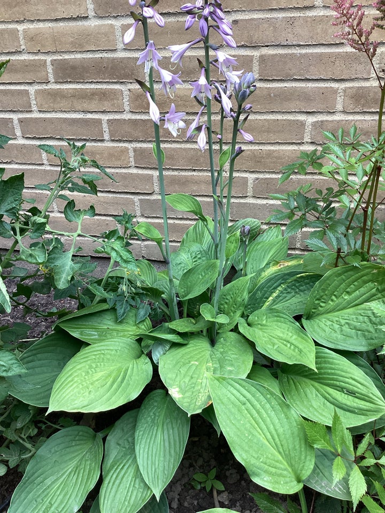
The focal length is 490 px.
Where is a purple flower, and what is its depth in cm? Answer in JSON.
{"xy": [201, 87], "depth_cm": 71.8}
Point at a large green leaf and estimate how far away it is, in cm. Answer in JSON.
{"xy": [263, 433], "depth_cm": 67.9}
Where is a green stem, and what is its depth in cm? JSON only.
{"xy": [161, 189], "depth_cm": 82.0}
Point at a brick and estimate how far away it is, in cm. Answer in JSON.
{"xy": [314, 65], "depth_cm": 101.2}
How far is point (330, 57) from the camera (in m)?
0.999
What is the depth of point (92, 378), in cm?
75.3
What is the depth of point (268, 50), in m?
1.019
